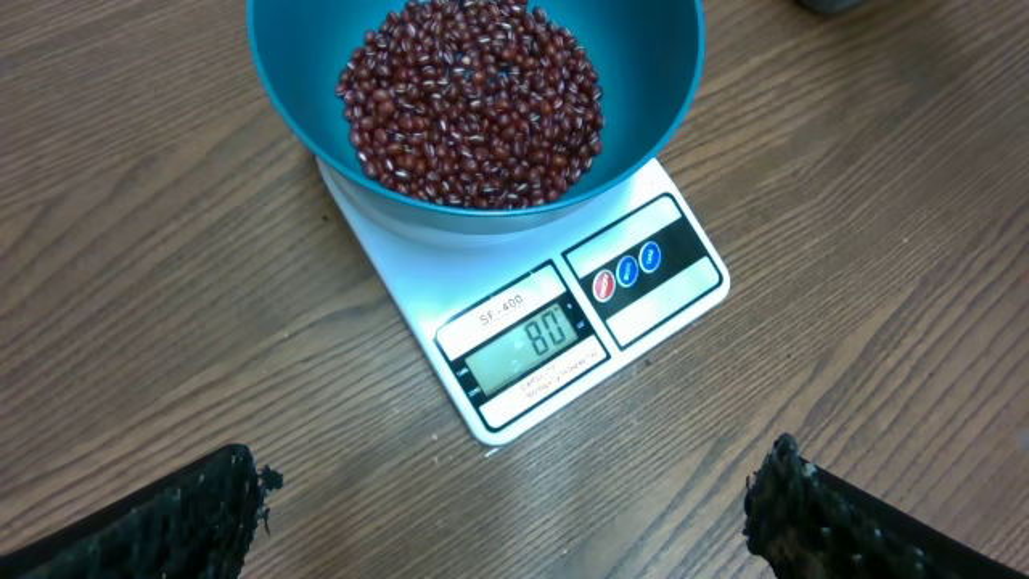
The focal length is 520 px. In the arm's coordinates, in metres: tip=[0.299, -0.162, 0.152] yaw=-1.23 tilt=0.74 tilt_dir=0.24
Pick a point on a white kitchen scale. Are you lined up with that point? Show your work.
White kitchen scale: pixel (537, 306)
Where the gripper would land if it went straight down: (483, 455)
Gap right in the image ≈ 0.023 m
Gap up in the image ≈ 0.069 m
Image right, in the arm's axes = (cos(yaw), sin(yaw)) = (cos(-1.23), sin(-1.23)) = (0.334, -0.942)
Image up, in the arm's axes = (-sin(yaw), cos(yaw)) = (0.942, 0.334)
Move = gap right · image right + gap up · image up = 0.023 · (0.334, -0.942) + 0.069 · (0.942, 0.334) = (0.073, 0.001) m
Target = tip + move = (0.299, -0.162) + (0.073, 0.001) = (0.372, -0.161) m
Length of the move = √(0.073² + 0.001²) = 0.073 m
Lined up (within 0.02 m)? 0.073 ≥ 0.02, so no
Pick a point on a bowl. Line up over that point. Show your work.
Bowl: pixel (640, 34)
Where the gripper would land if it went straight down: (483, 455)
Gap right in the image ≈ 0.061 m
Gap up in the image ≈ 0.179 m
Image right, in the arm's axes = (cos(yaw), sin(yaw)) = (cos(-1.23), sin(-1.23)) = (0.334, -0.942)
Image up, in the arm's axes = (-sin(yaw), cos(yaw)) = (0.942, 0.334)
Move = gap right · image right + gap up · image up = 0.061 · (0.334, -0.942) + 0.179 · (0.942, 0.334) = (0.189, 0.002) m
Target = tip + move = (0.299, -0.162) + (0.189, 0.002) = (0.488, -0.160) m
Length of the move = √(0.189² + 0.002²) = 0.189 m
Lined up to begin with (within 0.02 m)? 0.189 ≥ 0.02, so no
